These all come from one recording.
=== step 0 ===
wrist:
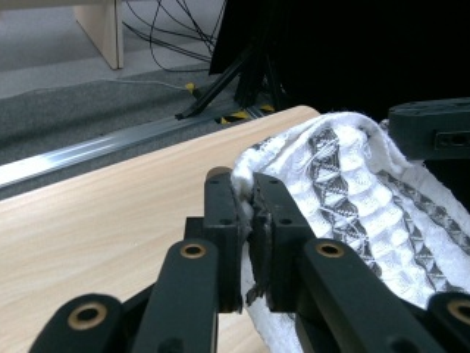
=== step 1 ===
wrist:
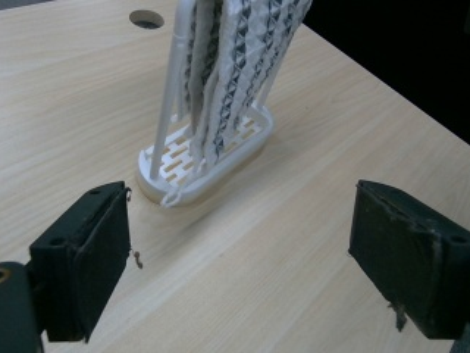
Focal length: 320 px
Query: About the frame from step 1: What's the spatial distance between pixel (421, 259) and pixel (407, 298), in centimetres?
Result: 1.1 centimeters.
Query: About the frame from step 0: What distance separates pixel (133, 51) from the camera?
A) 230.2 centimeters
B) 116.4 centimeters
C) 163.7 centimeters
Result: C
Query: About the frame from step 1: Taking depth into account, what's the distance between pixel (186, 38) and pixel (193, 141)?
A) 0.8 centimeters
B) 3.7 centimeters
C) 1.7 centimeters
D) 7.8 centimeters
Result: D
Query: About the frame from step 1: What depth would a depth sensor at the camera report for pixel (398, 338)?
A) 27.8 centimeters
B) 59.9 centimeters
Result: A
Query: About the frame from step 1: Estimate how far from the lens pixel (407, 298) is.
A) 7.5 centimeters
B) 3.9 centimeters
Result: A
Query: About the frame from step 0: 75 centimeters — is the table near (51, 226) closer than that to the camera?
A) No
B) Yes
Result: B
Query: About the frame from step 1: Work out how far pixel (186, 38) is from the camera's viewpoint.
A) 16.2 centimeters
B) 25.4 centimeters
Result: A
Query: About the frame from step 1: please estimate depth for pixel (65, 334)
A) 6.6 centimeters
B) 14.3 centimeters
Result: A
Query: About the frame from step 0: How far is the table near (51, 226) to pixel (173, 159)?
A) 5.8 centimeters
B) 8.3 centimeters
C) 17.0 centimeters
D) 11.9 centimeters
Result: C
